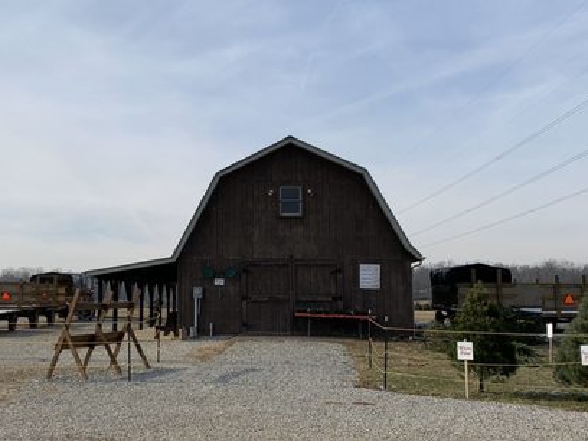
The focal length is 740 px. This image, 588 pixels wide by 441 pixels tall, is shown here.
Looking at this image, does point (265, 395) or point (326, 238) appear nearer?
point (265, 395)

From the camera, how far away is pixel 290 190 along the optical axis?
24.8 meters

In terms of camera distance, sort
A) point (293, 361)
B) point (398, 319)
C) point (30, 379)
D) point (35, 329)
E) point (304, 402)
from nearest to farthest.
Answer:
point (304, 402), point (30, 379), point (293, 361), point (398, 319), point (35, 329)

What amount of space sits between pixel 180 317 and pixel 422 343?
7965 mm

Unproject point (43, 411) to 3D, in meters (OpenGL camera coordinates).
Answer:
(-3.43, -2.62, -10.00)

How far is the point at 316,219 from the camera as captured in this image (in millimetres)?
24670

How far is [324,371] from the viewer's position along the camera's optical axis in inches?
601

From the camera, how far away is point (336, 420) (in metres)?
9.69

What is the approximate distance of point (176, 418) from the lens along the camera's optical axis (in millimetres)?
9566

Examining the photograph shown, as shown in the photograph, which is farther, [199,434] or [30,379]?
[30,379]

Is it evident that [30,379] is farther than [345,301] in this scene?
No

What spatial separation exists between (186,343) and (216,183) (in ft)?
18.5

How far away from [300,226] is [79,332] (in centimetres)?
1181

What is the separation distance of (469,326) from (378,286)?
36.8 ft

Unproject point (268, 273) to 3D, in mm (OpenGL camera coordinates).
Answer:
(-845, -1759, -24579)

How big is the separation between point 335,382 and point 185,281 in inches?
471

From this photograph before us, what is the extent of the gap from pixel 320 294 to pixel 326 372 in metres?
9.51

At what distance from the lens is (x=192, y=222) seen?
80.1 feet

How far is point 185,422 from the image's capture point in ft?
30.4

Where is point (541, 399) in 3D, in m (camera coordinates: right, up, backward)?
(3.95, -2.87, -11.94)

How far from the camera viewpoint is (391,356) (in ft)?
63.0

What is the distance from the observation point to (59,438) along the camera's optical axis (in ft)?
27.1

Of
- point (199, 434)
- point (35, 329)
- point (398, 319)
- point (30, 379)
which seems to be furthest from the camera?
point (35, 329)
